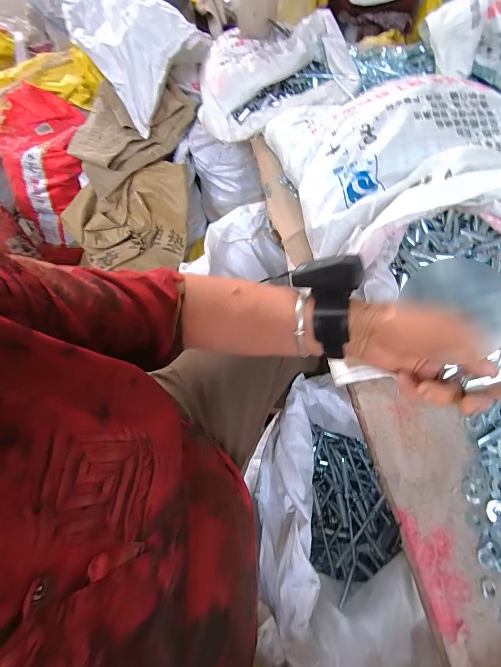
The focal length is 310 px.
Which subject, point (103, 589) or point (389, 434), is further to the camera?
point (389, 434)

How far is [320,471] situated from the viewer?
1.960 feet

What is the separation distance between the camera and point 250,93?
25.89 inches

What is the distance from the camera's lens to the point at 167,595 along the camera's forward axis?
240 mm

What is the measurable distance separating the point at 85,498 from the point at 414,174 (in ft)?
1.581

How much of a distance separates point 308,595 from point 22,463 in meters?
0.361

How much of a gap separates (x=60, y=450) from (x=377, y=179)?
18.03 inches

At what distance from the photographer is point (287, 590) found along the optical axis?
0.401 meters

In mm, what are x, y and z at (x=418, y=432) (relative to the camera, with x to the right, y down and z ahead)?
(194, 109, 349)

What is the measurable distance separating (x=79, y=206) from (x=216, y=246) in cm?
41.1

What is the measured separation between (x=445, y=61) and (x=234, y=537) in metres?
1.065

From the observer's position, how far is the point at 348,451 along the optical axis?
1.967 feet

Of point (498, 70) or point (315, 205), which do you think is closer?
point (315, 205)

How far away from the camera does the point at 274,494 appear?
495 mm

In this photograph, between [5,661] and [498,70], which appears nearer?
[5,661]

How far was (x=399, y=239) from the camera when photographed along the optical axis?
0.388 metres

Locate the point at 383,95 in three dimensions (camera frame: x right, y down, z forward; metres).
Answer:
(0.221, -0.398, 0.454)

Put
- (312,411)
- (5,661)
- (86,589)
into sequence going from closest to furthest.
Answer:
1. (5,661)
2. (86,589)
3. (312,411)

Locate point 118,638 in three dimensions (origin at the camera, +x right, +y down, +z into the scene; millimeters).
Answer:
(-72, 172, 212)

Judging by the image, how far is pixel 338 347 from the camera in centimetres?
31.7

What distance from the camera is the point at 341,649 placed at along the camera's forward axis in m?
0.375

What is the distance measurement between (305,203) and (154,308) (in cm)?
29.4

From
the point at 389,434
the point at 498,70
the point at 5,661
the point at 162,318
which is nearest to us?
the point at 5,661
